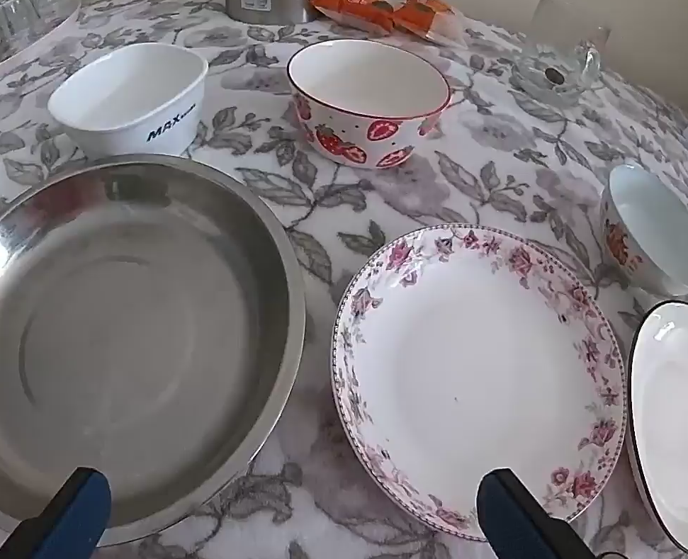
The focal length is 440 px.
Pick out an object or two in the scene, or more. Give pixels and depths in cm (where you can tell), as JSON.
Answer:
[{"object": "white square bowl", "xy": [130, 98], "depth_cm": 31.6}, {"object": "strawberry bowl", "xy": [368, 98], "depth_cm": 34.7}, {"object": "pink-flowered plate", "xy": [477, 378], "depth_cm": 23.1}, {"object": "pale blue bowl", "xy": [658, 229]}, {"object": "steel dish", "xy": [113, 343], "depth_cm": 22.0}]

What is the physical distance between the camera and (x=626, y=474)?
0.213 meters

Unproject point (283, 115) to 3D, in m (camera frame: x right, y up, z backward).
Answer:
(-0.046, 0.136, -0.338)

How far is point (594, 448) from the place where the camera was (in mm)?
206

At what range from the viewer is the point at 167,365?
217 millimetres

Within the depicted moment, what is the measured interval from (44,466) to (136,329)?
9.5cm

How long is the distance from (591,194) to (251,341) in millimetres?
316

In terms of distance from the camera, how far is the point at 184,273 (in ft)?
0.815

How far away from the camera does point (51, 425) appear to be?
0.189 metres

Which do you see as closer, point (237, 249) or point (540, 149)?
point (237, 249)

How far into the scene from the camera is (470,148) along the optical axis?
34.4cm

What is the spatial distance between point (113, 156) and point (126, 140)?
19mm

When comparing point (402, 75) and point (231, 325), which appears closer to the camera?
point (231, 325)

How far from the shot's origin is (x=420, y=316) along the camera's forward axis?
0.811 feet

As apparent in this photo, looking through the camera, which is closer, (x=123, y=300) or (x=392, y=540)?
(x=392, y=540)

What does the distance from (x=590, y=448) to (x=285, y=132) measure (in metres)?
0.302

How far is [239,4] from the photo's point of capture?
1.380ft

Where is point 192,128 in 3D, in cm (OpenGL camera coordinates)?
(-10.8, 11.6, -29.7)
